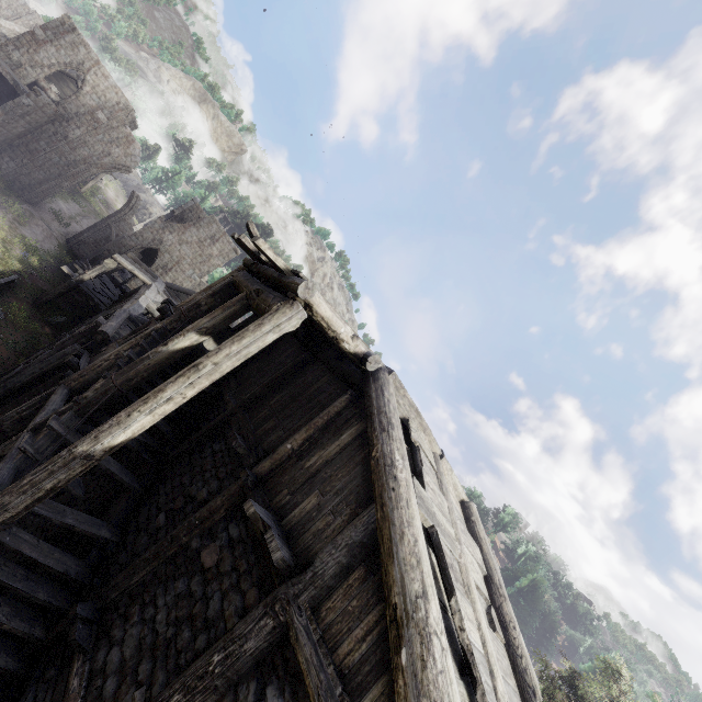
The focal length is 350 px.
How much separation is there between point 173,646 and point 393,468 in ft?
11.4

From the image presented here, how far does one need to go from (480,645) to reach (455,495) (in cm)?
385

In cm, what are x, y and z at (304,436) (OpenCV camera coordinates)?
(-84, 153, 632)

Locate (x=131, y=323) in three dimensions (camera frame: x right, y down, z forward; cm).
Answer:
(-823, -105, 1313)

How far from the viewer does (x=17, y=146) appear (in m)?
24.9

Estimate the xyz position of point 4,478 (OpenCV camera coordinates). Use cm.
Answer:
(-527, 195, 535)

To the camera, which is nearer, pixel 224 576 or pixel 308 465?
pixel 224 576

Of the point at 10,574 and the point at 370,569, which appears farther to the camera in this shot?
the point at 10,574

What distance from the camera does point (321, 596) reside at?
4027mm

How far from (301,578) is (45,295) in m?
23.1

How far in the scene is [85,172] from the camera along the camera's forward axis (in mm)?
27297

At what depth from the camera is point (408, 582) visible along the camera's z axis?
3.62 metres

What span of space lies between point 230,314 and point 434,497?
17.8ft

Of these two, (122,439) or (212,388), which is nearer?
(122,439)

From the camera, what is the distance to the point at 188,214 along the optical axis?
118 feet

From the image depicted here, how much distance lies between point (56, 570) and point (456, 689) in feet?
20.2

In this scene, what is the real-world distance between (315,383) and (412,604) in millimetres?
4821

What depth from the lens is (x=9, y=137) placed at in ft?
78.2

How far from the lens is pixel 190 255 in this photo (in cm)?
3212

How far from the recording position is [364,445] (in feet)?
18.5

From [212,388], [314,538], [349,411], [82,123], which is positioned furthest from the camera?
[82,123]

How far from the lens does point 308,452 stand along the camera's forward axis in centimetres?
609

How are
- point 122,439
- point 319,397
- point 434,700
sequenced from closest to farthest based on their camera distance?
1. point 434,700
2. point 122,439
3. point 319,397
